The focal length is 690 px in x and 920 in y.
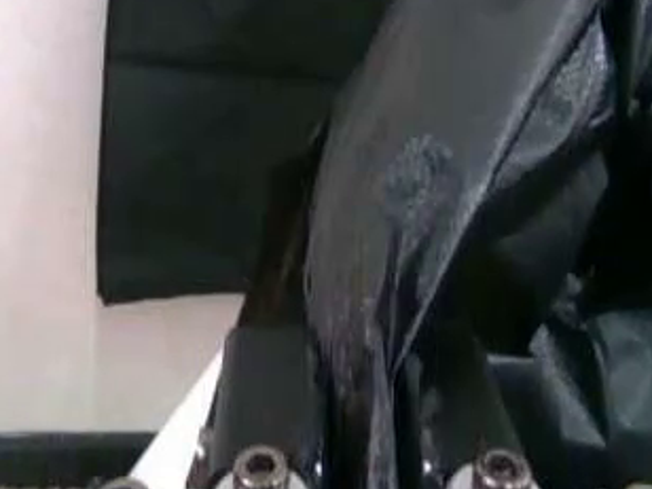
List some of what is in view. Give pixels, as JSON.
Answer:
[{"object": "garbage bag", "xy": [625, 180]}]

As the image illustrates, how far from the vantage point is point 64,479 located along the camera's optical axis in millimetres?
534

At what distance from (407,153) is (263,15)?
0.257 metres

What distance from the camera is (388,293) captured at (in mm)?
105

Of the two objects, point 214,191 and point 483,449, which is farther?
point 214,191

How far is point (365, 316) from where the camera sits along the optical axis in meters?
0.106

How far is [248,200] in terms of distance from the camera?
404 millimetres

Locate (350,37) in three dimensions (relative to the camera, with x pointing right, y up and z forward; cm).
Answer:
(1.2, 8.2, 37.4)

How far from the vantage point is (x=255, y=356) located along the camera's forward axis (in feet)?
0.355

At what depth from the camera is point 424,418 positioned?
96mm

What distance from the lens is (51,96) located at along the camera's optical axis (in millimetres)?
372

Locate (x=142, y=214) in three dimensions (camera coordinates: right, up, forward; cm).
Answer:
(-10.5, 1.2, 38.9)

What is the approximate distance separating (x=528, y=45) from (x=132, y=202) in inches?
12.00

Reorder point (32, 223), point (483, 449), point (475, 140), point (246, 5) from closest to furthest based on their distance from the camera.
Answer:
point (483, 449), point (475, 140), point (246, 5), point (32, 223)

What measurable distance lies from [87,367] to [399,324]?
0.422m

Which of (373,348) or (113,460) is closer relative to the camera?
(373,348)

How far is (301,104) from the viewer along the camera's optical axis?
1.268ft
